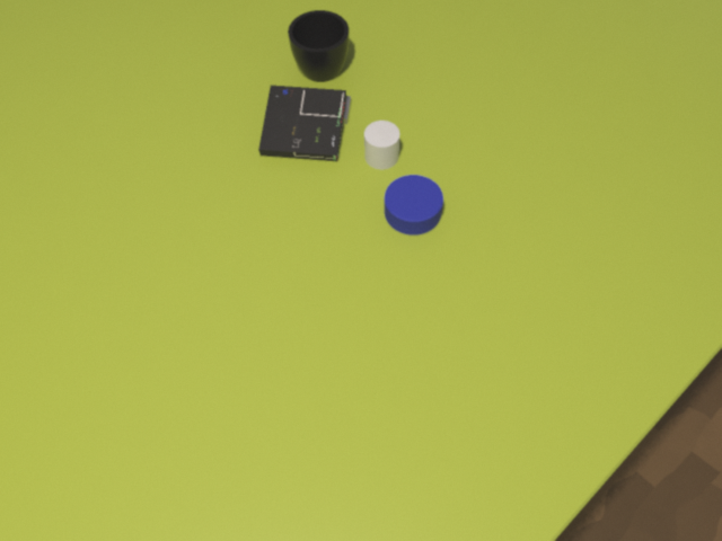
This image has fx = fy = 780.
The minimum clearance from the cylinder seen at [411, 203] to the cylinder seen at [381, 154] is 3 centimetres.
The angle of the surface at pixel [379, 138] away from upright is 90 degrees.
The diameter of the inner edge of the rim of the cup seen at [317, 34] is 5 centimetres.
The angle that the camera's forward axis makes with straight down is 32 degrees.
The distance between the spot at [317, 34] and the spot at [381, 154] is 17 centimetres.
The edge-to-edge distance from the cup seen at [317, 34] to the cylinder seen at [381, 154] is 9 centimetres.
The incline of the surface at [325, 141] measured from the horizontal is 9 degrees.
